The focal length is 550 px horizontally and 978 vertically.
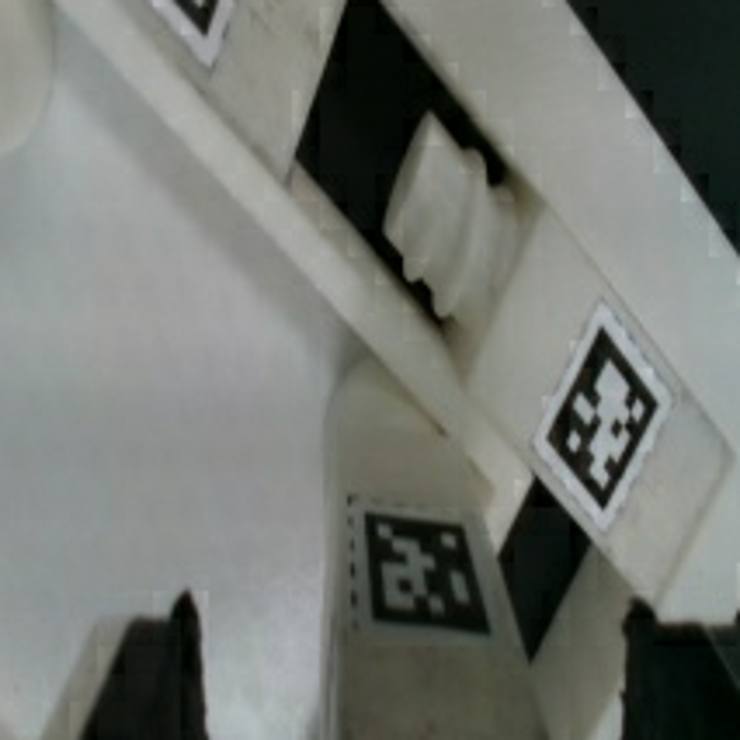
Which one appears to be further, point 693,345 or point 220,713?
point 220,713

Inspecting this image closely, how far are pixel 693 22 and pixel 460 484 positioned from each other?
97 millimetres

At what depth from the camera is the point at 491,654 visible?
8.5 centimetres

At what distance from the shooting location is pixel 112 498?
0.155m

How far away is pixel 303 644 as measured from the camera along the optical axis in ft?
0.548

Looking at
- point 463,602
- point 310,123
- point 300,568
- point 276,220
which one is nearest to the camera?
point 463,602

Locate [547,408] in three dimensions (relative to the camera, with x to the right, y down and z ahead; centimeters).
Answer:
(4.2, 0.5, 13.0)

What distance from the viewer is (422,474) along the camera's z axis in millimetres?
116

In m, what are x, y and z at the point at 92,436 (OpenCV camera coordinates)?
(-0.075, 0.010, 0.151)

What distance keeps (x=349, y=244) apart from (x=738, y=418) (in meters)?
0.097

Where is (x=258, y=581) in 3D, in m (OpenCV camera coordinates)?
(-0.033, 0.035, 0.162)

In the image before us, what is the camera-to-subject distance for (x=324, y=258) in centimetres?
11.8

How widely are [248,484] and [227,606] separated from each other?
2.3 centimetres

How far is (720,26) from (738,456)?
6.4cm

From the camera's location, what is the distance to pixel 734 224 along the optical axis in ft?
0.508

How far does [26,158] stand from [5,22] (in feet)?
0.110

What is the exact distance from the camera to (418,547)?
0.328 feet

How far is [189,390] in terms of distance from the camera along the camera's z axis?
0.150 meters

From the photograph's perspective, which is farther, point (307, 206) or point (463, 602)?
point (307, 206)

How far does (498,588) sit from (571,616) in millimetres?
86

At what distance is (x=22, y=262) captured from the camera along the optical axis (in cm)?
14.1

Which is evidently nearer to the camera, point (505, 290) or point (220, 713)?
point (505, 290)

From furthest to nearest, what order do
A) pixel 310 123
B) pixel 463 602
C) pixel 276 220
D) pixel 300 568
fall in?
pixel 300 568, pixel 310 123, pixel 276 220, pixel 463 602
